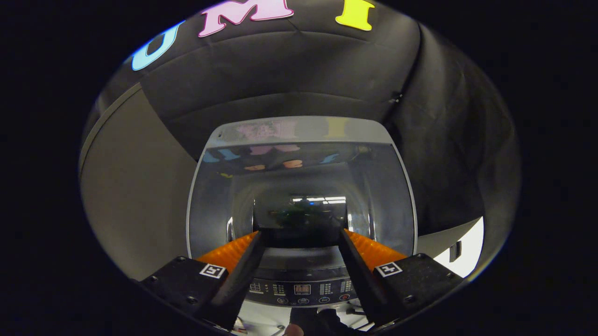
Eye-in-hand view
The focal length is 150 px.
The surface at (343, 85) — depth (cm)?
About 54.5 centimeters from the camera.
Tell me the distance from the viewpoint to the surface at (308, 115). Give it in cm.
Close to 69.4 centimeters.
Estimate depth: the surface at (402, 78). Give it in cm.
The depth is 46.9 centimeters.
ok so the surface at (188, 145) and the surface at (256, 85), which one is further away from the camera in this shot
Looks like the surface at (188, 145).
Please tell me the depth of the surface at (209, 121) as seen from the camera. Give it in cm.
I'd estimate 61.1 centimeters.
Looking at this photo, what's the depth of the surface at (244, 109) (cm)?
I'd say 60.3 centimeters.
what is distance between the surface at (209, 121) and the surface at (402, 78)
Give it in cm.
Around 97.6 centimeters, point to point.
